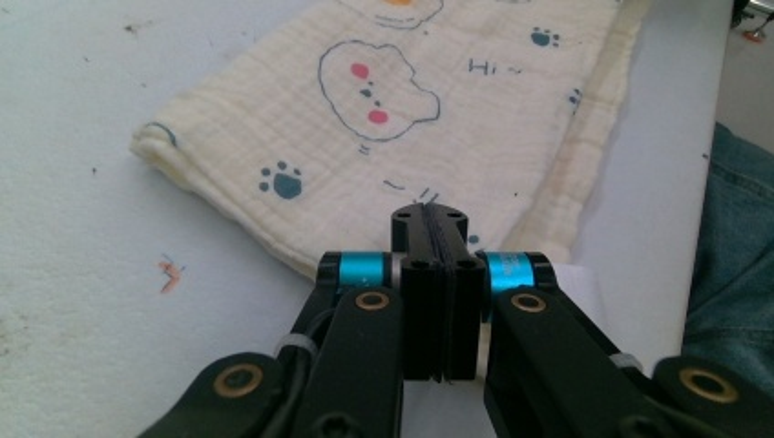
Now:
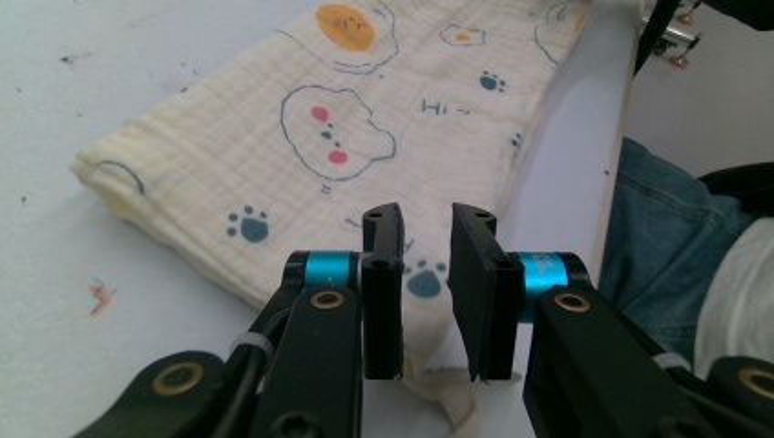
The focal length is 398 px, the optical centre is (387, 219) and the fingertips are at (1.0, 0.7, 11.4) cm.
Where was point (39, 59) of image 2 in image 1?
[104, 28]
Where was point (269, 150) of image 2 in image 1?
[305, 107]
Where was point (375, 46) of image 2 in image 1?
[419, 1]
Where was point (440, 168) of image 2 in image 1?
[488, 132]
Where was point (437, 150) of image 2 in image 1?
[485, 112]
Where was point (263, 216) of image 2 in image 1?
[297, 173]
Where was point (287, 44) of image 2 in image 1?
[325, 3]
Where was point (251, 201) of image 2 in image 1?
[284, 157]
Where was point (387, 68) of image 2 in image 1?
[432, 24]
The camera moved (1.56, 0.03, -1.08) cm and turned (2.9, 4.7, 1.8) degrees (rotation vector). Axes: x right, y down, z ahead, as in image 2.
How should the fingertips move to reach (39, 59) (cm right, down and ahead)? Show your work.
Same point in image 1: (104, 28)
Lens distortion: small
Corrected for the turn = (104, 28) rotated by (-2.9, -4.7, -1.8) degrees = (53, 51)
Parallax in x = 53 - 39 = 14 px
Pixels from centre = 53 - 387 = -334 px
Depth = (focal length × move right - pixels from centre × move ahead) / parallax = (398 × 1.56 - (-334) × (-1.08)) / 14 = (620.88 - 360.72) / 14 = 260.16 / 14 = 18.6 cm
Right of the camera ≈ -16.4 cm
Down from the camera ≈ -7.6 cm
Offset = (right, down, depth) - fingertips = (-16.4, -7.6, 18.6) - (1.0, 0.7, 11.4) = (-17.4, -8.3, 7.2) cm
Between the fingers? no
